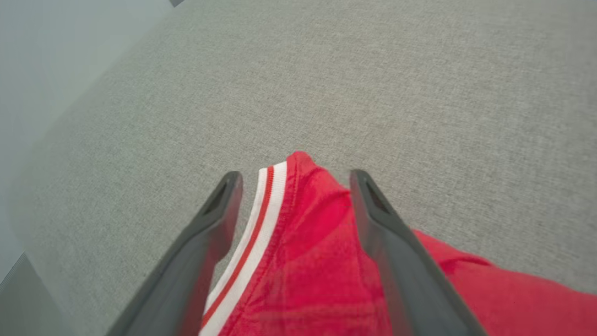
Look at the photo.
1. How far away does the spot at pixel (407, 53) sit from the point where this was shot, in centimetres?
Depth: 23.5cm.
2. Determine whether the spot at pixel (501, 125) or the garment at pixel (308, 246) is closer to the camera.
the garment at pixel (308, 246)
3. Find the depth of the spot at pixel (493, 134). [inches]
It's about 7.1in away.
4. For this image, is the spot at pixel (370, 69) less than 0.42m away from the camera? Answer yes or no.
Yes.
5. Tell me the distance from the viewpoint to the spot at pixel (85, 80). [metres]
The spot at pixel (85, 80) sits about 0.635m away.
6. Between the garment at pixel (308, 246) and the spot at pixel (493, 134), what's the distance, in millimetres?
Straight line: 143mm.
